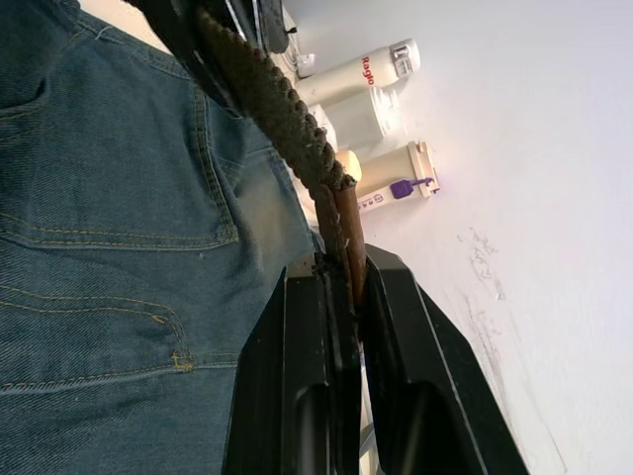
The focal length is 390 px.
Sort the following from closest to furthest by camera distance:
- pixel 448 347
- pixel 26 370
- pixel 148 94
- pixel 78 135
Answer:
1. pixel 448 347
2. pixel 26 370
3. pixel 78 135
4. pixel 148 94

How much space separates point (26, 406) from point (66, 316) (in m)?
0.04

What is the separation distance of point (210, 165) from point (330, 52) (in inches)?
21.69

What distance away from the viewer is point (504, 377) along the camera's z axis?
0.56m

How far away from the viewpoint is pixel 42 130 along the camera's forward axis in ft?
0.64

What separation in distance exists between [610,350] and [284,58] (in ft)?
2.21

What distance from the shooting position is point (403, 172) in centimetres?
58.6

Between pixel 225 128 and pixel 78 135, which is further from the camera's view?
pixel 225 128

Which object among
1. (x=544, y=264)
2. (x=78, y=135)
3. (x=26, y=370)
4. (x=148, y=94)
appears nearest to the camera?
(x=26, y=370)

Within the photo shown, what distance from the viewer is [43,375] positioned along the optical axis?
165 mm

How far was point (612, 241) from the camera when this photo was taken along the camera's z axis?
1.785 feet

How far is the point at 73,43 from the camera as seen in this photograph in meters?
0.23

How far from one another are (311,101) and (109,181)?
0.52 metres

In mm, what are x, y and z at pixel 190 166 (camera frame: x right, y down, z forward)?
(-102, -55, 313)

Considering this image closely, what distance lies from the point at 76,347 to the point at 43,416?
3.1cm

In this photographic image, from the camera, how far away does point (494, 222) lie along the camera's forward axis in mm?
606

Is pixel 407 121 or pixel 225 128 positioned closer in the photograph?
pixel 225 128

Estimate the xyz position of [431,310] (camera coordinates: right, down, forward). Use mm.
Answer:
(21, 13, 69)

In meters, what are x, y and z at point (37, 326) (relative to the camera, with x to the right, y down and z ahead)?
(-0.124, 0.041, 0.169)

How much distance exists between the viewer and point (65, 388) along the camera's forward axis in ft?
0.57

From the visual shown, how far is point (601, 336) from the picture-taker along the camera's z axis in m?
0.53

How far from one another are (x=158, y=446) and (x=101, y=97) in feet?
0.69

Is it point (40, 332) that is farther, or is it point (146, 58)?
point (146, 58)
